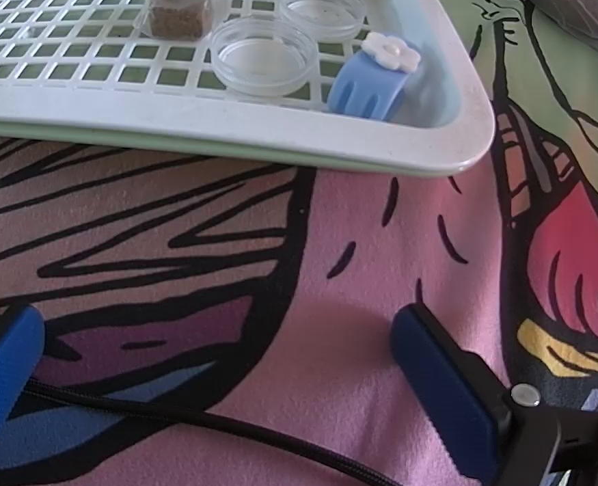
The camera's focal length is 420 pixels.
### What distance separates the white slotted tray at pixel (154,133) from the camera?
I'd estimate 10.0 centimetres.

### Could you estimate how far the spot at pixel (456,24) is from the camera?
About 22.0 centimetres from the camera.

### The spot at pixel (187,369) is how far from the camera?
Maybe 10.8 centimetres.

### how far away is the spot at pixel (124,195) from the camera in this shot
Around 13.1 centimetres.

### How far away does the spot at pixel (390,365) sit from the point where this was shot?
That's 11.7 centimetres.

